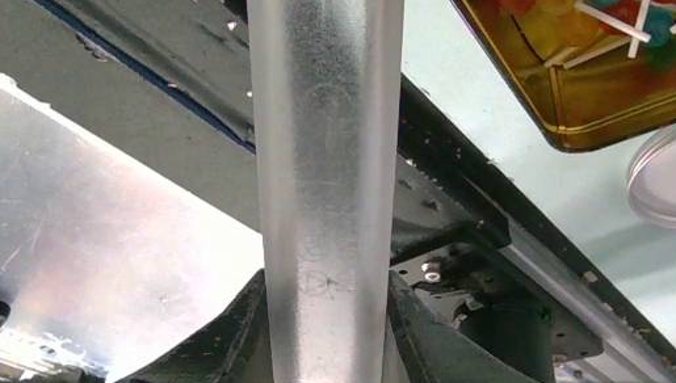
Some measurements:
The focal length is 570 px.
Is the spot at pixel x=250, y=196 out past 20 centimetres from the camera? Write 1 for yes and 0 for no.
1
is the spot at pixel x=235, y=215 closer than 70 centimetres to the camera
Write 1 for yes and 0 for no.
1
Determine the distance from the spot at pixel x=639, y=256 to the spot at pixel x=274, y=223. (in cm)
about 32.7 centimetres
